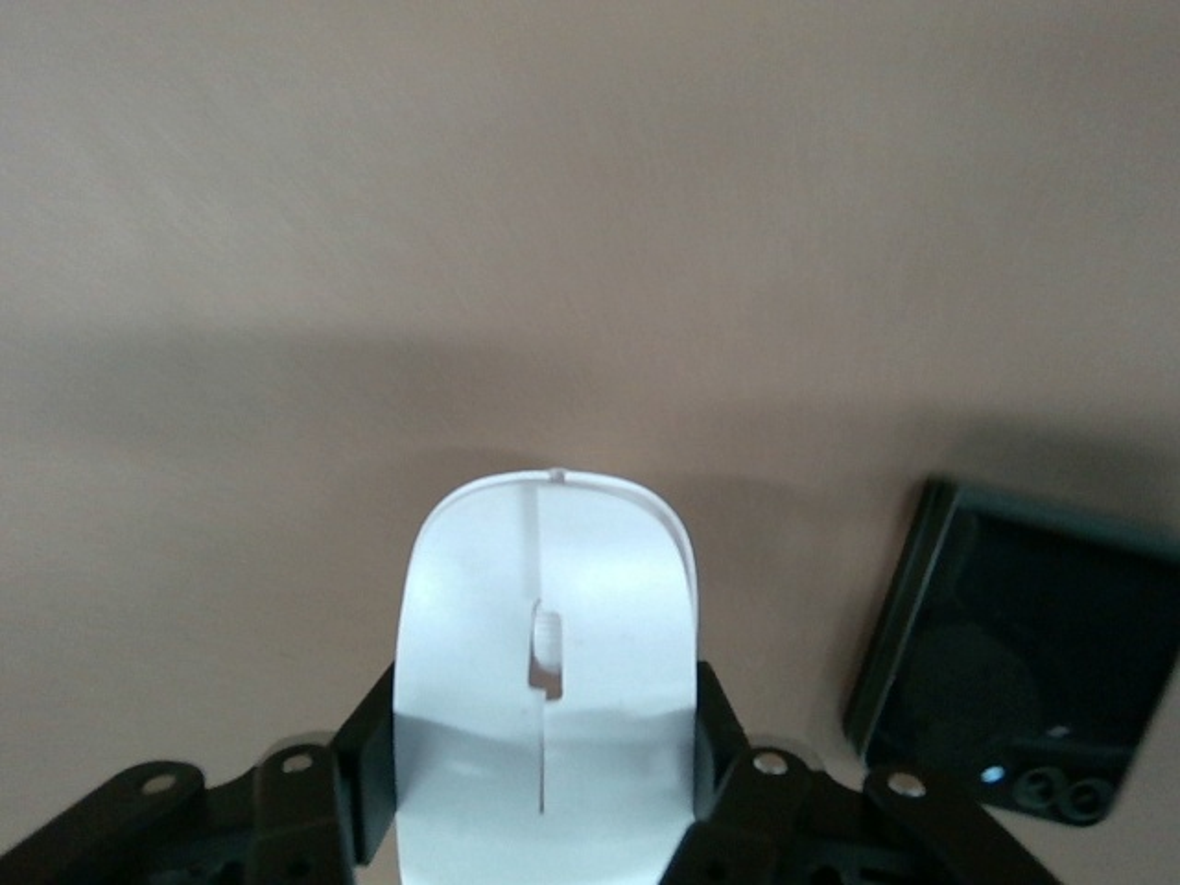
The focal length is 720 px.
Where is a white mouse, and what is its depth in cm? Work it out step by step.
Location: (546, 668)
Edge pixels: (395, 677), (694, 677)
Span in pixels = 694 − 395 = 299 px
Actual span ≈ 5.3 cm
Distance from the camera = focal length × actual span / span in pixels = 720 × 5.3 / 299 = 12.8 cm
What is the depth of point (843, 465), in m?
0.19
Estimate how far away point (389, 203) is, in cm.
17.7
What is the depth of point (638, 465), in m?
0.19
